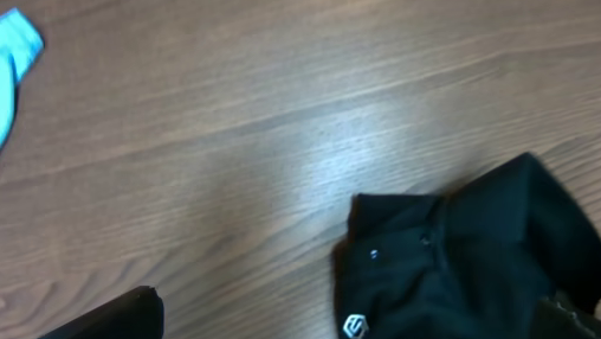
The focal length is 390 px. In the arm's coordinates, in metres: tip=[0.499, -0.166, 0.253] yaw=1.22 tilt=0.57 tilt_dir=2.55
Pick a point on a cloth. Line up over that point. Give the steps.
Cloth: pixel (7, 46)
Where the gripper would land: (303, 237)
Gap right in the picture ≈ -0.242 m
Gap up in the picture ≈ 0.153 m
Picture right, in the arm's axes = (cos(yaw), sin(yaw)) = (cos(1.22), sin(1.22)) = (0.344, 0.939)
Picture up, in the arm's axes = (-sin(yaw), cos(yaw)) = (-0.939, 0.344)
Move = gap right · picture right + gap up · picture up = -0.242 · (0.344, 0.939) + 0.153 · (-0.939, 0.344) = (-0.227, -0.175) m
Goal = tip + move = (0.499, -0.166) + (-0.227, -0.175) = (0.272, -0.341) m
Distance to move = √((-0.227)² + (-0.175)²) = 0.287 m
Lined up before moving (within 0.02 m)? 0.287 ≥ 0.02, so no
